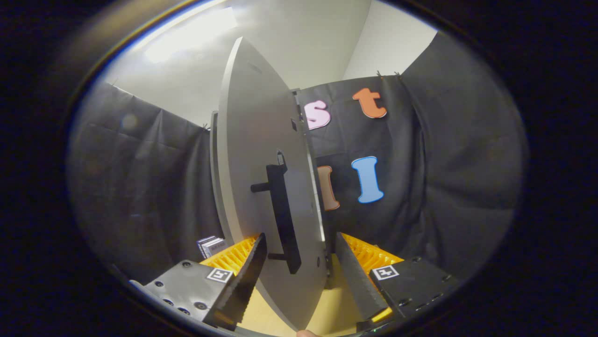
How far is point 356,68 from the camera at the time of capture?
1374mm

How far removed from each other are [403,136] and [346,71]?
5.754 ft

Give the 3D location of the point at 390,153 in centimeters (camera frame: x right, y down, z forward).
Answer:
(50.6, -14.0, 77.2)

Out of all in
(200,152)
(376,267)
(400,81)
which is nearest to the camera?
(376,267)

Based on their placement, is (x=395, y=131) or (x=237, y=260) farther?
(x=395, y=131)

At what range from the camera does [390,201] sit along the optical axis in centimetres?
77.1

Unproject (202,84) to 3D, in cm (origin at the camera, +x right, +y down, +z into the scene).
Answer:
(-123.2, -126.8, 123.1)

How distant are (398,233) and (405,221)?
0.097m

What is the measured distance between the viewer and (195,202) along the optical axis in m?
0.906

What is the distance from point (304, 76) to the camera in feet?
5.930

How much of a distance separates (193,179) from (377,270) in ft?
4.081

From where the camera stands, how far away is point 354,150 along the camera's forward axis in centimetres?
85.1

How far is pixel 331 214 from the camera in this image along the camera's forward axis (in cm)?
90.3

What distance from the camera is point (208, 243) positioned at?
0.650 metres

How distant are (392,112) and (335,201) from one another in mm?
729

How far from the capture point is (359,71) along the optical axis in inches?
52.09

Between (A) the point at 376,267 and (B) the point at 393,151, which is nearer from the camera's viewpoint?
(A) the point at 376,267

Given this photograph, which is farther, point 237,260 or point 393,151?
point 393,151

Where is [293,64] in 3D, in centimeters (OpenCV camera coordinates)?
(-12.0, -163.9, 148.8)

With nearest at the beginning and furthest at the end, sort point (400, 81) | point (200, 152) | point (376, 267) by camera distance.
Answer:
1. point (376, 267)
2. point (400, 81)
3. point (200, 152)

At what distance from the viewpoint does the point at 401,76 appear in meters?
0.680

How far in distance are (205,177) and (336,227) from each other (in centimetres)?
107.3

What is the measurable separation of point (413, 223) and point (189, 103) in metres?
2.683
